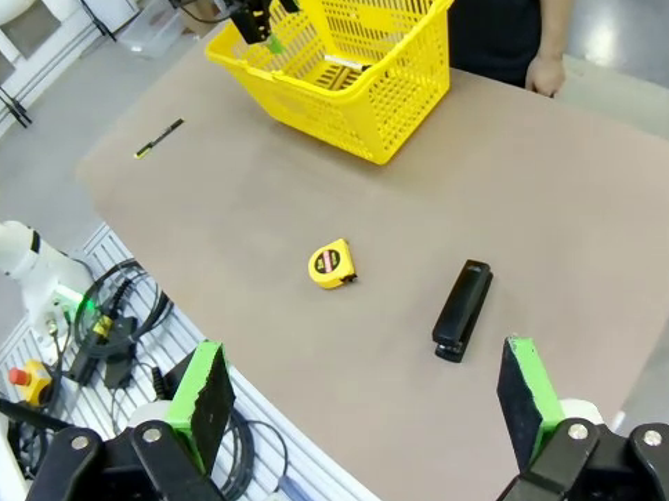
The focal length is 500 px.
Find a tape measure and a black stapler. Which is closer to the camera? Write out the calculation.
Tape measure: pixel (332, 268), depth ≈ 66.0 cm
Black stapler: pixel (458, 319), depth ≈ 54.3 cm
Comparison: 54.3 < 66.0
Closer: black stapler
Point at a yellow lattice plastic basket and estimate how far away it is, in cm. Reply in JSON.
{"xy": [353, 58], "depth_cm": 93.5}
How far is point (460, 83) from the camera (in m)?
0.813
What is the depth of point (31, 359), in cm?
96.3
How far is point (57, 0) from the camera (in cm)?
341.8
